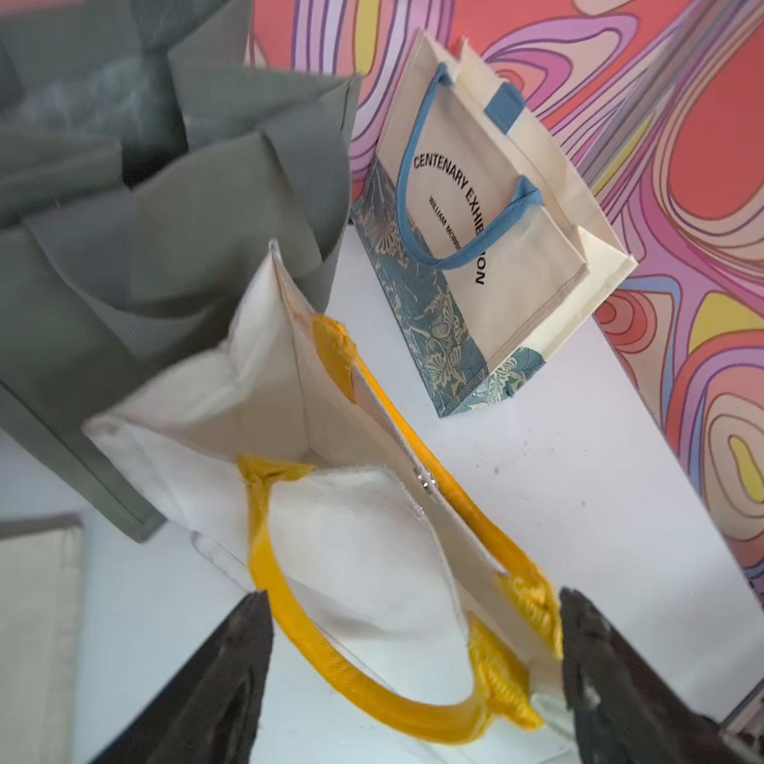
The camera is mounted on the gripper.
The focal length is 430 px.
offset to the green bag @ <58, 170>, gripper frame: 0.14 m to the left / 0.08 m up / 0.13 m forward
